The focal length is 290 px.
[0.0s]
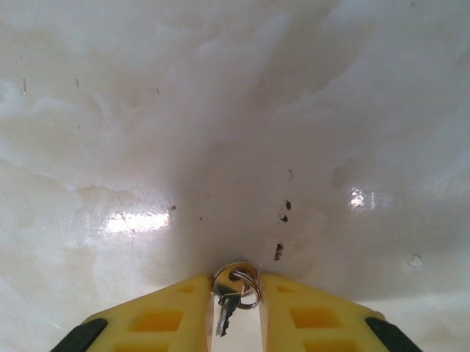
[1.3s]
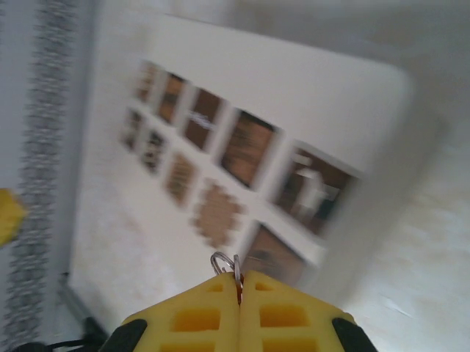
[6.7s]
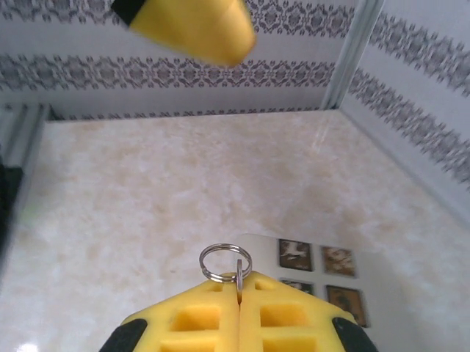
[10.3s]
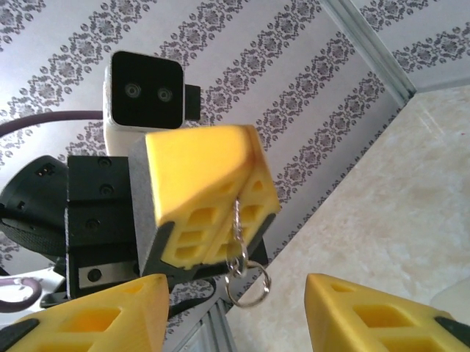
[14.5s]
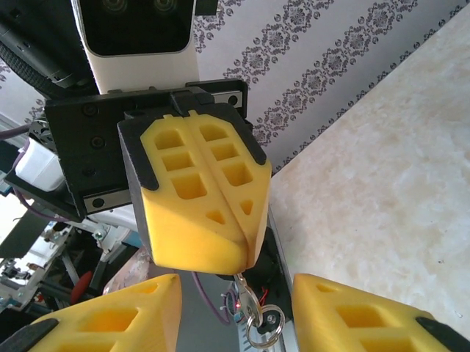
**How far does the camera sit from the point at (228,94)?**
Approx. 16.3 cm.

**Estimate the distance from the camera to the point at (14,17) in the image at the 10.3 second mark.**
Approx. 55.5 cm.

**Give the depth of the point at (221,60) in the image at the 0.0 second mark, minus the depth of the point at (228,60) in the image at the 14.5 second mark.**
-56.1 cm.

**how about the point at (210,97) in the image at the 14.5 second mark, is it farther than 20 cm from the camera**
No.

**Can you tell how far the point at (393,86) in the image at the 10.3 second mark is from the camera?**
Approx. 75.6 cm.

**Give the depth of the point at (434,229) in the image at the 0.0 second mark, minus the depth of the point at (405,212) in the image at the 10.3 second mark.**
-40.3 cm.

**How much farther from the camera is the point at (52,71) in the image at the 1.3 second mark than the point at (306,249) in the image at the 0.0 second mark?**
58.6 cm.

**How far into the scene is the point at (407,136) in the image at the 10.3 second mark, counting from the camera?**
Approx. 61.6 cm.

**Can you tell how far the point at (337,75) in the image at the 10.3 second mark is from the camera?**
Approx. 73.2 cm.

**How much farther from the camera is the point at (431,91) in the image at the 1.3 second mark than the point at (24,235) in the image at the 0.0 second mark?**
8.6 cm.

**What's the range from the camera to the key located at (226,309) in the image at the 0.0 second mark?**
Approx. 9.2 cm.

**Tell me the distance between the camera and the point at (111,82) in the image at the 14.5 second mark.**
Approx. 13.4 cm.

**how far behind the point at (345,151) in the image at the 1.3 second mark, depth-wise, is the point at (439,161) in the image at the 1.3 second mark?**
Approx. 4.5 cm.

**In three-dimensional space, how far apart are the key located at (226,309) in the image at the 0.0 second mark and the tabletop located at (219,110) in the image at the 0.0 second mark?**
Approx. 6.3 cm.

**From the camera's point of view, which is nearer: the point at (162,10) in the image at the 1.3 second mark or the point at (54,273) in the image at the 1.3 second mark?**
The point at (162,10) in the image at the 1.3 second mark.

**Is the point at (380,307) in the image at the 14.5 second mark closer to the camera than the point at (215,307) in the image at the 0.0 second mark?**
Yes.

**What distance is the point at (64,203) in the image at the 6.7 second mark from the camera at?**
Approx. 43.2 cm.

